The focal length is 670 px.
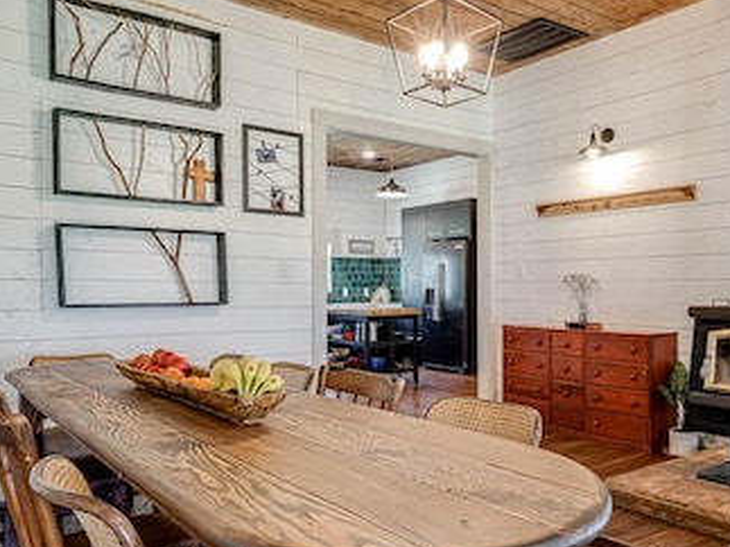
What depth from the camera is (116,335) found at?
414cm

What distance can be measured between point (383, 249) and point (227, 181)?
533 cm

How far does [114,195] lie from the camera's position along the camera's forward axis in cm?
410

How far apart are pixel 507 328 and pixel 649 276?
47.6 inches

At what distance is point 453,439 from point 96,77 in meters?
3.39

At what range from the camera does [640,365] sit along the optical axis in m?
4.31

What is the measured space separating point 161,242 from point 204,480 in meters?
3.20

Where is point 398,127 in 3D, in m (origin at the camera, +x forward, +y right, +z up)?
(5.24, 0.28, 1.13)

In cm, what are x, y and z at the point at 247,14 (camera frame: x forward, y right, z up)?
(461, -76, 172)

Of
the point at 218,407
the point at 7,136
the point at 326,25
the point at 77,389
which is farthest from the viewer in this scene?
the point at 326,25

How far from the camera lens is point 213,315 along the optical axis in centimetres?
446

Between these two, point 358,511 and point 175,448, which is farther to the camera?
point 175,448

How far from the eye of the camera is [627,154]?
4.79m

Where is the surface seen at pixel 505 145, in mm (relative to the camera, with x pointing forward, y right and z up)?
(5816, 1246, 1118)

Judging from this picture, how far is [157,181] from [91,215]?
0.42 m

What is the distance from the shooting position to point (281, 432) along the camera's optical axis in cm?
169

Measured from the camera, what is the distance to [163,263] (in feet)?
14.1

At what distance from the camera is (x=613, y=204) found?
15.9 feet

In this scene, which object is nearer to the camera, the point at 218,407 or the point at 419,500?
the point at 419,500

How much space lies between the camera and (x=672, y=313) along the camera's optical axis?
445 centimetres

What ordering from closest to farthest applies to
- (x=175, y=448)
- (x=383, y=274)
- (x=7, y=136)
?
1. (x=175, y=448)
2. (x=7, y=136)
3. (x=383, y=274)

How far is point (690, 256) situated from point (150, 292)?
3.50 metres
